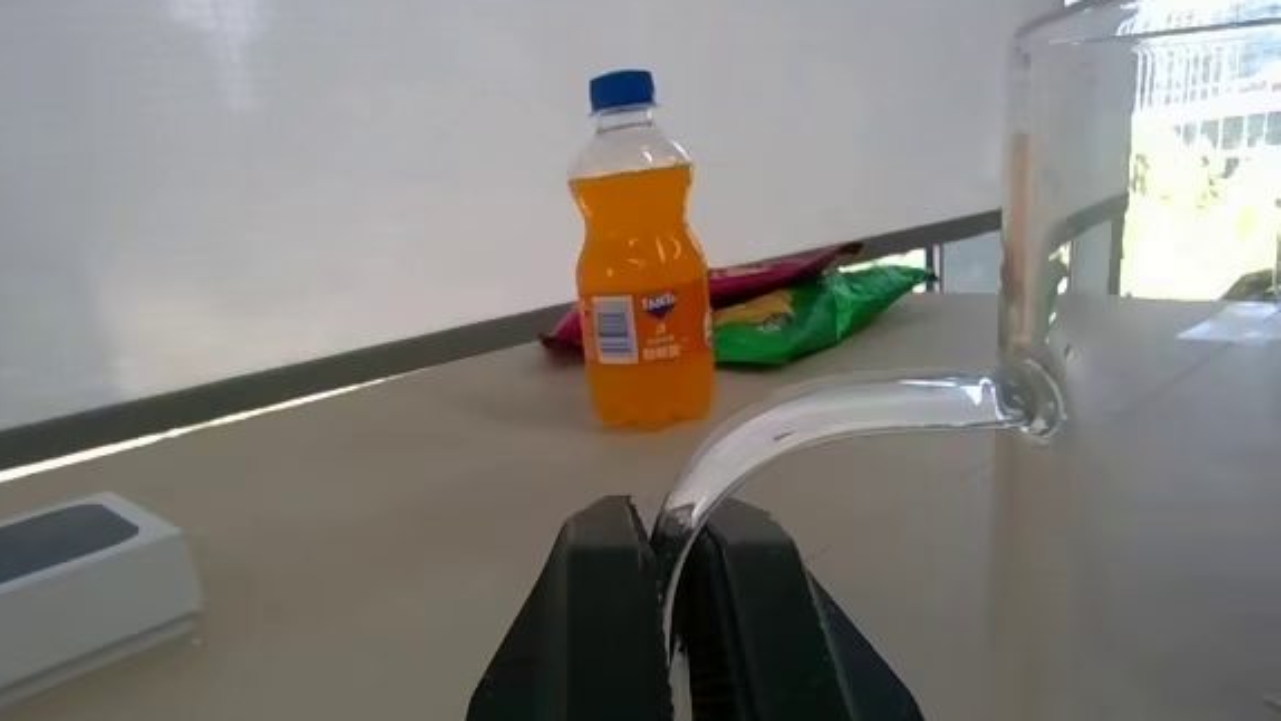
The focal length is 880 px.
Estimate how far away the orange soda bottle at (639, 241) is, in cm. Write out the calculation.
True size ≈ 16.6 cm
Endpoints: (628, 73), (653, 429)
Size in the image = sqrt((653 - 628)^2 + (429 - 73)^2) = 357 px
Depth = focal length * true size / size in the image = 880 * 16.6 / 357 = 40.9 cm
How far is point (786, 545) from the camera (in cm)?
7.9
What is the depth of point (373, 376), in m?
0.749
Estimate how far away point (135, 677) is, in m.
0.264
